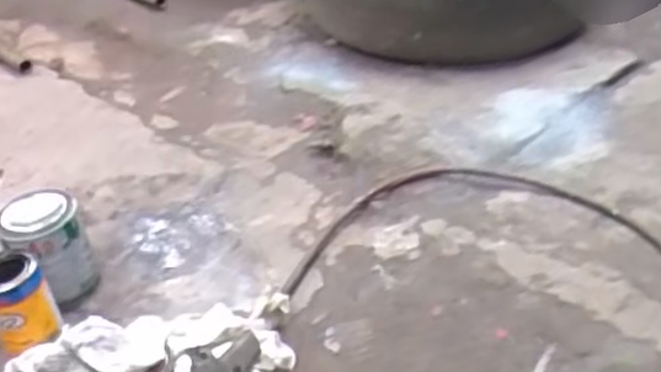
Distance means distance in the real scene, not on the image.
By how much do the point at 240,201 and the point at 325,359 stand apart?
33.5 cm

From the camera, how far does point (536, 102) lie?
4.344ft

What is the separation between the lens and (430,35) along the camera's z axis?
4.780ft

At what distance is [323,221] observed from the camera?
111.0 cm

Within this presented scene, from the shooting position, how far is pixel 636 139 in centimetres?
119.4

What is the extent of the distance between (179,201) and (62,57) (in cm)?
66.3

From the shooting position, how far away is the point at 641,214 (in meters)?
1.065

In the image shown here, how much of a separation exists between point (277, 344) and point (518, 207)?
413 millimetres

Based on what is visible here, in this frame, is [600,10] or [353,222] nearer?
[353,222]

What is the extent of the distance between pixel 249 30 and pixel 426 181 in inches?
27.53

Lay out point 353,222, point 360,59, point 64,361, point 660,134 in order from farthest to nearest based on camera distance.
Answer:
point 360,59
point 660,134
point 353,222
point 64,361

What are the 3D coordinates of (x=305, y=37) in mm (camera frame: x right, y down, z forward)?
(-50, -304, 1602)

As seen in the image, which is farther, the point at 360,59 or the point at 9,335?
the point at 360,59

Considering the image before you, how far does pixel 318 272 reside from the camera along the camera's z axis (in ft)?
3.339

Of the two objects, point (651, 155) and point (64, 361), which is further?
point (651, 155)

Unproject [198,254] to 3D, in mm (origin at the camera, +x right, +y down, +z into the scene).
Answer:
(-185, 96, 1096)

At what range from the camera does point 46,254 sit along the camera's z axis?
0.954 meters

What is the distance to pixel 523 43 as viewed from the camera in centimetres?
154.2

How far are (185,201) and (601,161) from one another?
2.062 ft

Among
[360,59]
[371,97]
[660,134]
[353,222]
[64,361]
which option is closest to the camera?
[64,361]

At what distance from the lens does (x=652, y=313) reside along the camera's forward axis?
92.7 cm

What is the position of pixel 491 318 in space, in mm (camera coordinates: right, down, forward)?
(195, 160, 948)

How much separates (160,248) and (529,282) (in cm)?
50.9
